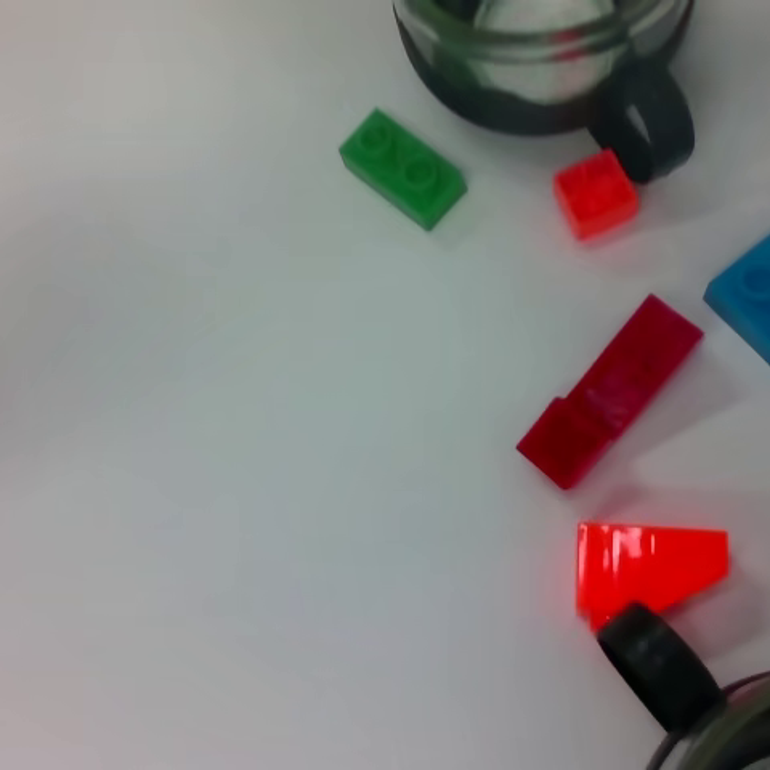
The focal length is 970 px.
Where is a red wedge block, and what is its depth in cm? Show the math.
Location: (656, 568)
Endpoints: (578, 576), (721, 579)
Size in the image = √((721 - 578)² + (579 - 576)²) = 143 px
True size ≈ 3.0 cm
Depth = focal length × true size / size in the image = 970 × 3.0 / 143 = 20.3 cm
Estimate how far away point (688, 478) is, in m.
0.23
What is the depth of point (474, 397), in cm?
24.6
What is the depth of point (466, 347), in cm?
25.0
